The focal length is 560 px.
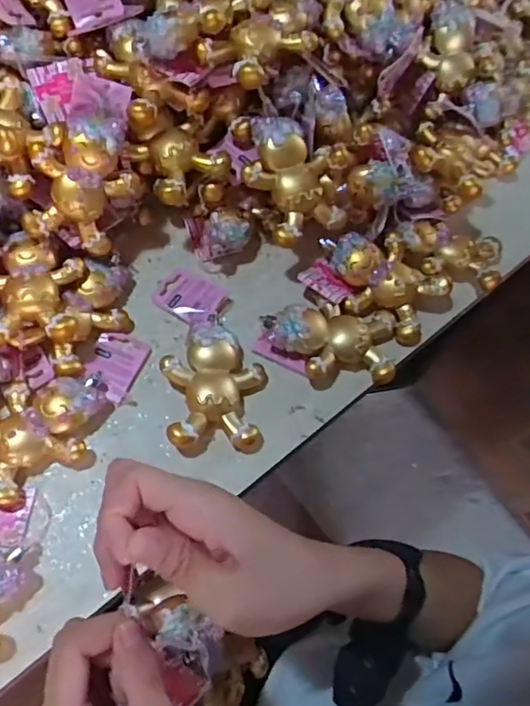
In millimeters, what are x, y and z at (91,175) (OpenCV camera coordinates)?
(-143, -147, 462)

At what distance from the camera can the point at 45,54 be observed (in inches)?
19.28

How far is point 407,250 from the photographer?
1.759 ft

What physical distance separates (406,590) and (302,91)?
412mm

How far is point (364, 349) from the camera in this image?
48.1cm

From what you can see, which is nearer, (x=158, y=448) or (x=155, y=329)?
(x=158, y=448)

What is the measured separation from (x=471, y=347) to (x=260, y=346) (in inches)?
22.56

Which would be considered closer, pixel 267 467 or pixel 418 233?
pixel 267 467

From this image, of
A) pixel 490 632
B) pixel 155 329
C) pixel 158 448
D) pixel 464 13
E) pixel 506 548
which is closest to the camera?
pixel 490 632

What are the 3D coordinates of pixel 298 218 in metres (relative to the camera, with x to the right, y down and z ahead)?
(0.029, -0.119, 0.492)

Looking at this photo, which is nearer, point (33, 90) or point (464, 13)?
point (33, 90)

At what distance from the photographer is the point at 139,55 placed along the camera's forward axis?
17.76 inches

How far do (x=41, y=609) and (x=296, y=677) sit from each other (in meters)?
0.23

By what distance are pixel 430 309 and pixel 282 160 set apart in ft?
0.64

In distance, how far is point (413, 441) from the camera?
3.887ft

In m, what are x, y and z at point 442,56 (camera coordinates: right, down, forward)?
(0.186, -0.311, 0.583)

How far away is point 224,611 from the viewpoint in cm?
25.3

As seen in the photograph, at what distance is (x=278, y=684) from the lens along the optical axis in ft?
1.60

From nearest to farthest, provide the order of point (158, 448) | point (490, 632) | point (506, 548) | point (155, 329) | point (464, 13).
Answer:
point (490, 632) → point (158, 448) → point (155, 329) → point (464, 13) → point (506, 548)

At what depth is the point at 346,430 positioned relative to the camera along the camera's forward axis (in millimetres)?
1220

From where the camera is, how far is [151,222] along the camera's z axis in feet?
1.76

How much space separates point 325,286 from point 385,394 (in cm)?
71.4
